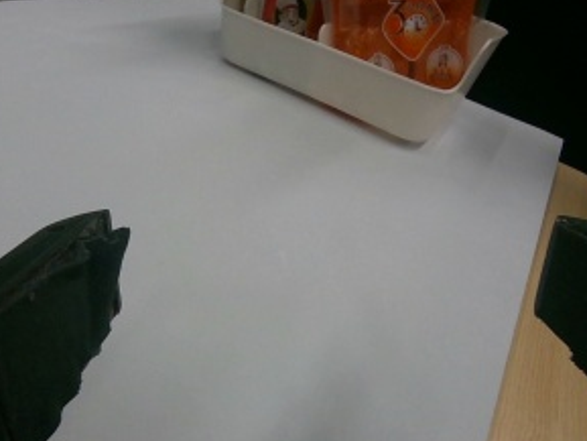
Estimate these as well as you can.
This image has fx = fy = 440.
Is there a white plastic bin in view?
Yes
